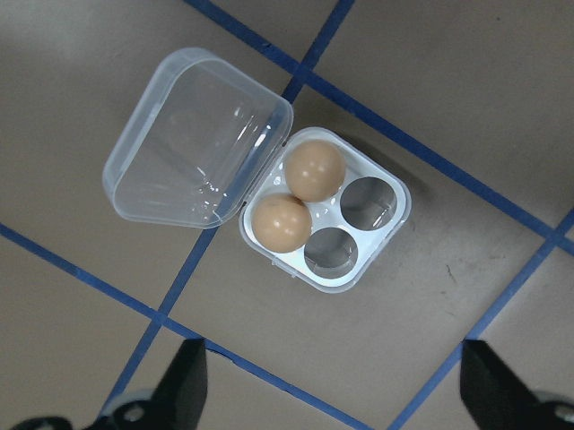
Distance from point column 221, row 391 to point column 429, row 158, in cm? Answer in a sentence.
The distance separating point column 429, row 158 and point column 221, row 391 is roughly 27.8 cm.

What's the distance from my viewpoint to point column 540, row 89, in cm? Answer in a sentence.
In camera coordinates, point column 540, row 89 has a depth of 30.2 cm.

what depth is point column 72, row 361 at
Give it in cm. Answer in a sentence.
From the viewpoint of this photo, point column 72, row 361 is 38.5 cm away.

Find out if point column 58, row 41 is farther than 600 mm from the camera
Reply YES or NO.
NO.

